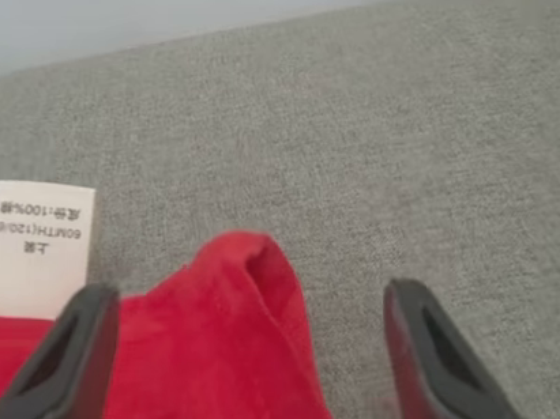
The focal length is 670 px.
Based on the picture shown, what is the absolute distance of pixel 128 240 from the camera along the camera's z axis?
182 millimetres

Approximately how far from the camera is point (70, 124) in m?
0.234

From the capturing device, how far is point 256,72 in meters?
0.256

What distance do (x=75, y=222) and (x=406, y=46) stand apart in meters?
0.159

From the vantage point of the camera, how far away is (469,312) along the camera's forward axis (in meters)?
0.153

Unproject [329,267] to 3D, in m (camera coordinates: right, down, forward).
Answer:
(0.012, 0.014, 0.168)

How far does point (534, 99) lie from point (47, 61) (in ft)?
1.090

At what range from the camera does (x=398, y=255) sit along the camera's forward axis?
0.169m

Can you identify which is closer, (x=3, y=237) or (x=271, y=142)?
(x=3, y=237)

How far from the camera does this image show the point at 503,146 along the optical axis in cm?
20.2

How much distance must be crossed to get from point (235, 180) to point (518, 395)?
0.102m

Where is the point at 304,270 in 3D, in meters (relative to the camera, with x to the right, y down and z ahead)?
(0.006, 0.015, 0.168)

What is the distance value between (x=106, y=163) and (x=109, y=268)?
0.049m

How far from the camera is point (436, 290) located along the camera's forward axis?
15.9cm

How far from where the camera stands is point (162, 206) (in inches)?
7.61

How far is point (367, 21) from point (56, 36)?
0.783 feet

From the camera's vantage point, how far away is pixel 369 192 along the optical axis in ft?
0.622

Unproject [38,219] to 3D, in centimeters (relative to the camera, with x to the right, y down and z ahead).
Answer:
(-5.4, 0.2, 14.9)
